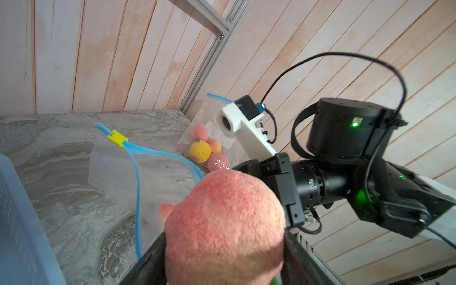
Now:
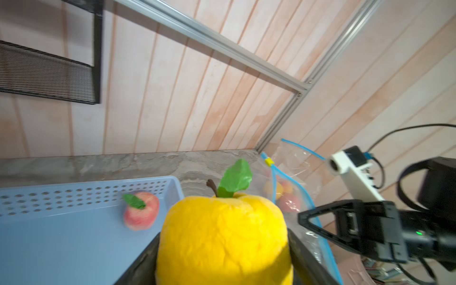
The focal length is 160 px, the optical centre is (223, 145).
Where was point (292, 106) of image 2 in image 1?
[215, 52]
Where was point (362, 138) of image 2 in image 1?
[281, 86]
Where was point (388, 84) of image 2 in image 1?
[303, 25]
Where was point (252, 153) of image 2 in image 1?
[175, 114]
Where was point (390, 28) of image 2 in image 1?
out of view
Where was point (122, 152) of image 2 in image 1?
out of view
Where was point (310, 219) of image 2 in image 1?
hidden
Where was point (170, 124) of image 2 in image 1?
out of view
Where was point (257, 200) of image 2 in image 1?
moved
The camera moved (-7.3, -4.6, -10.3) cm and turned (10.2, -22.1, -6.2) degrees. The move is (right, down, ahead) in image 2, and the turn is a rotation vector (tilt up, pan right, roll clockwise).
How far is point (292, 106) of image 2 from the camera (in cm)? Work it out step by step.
In image 1: (215, 52)
Lens distortion: small, but non-square pixels can throw off triangulation
Depth by eye ≈ 73.1 cm
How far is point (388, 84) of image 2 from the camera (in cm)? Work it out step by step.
In image 1: (303, 25)
Lens distortion: small, but non-square pixels can throw off triangulation
Depth by eye ≈ 52.6 cm
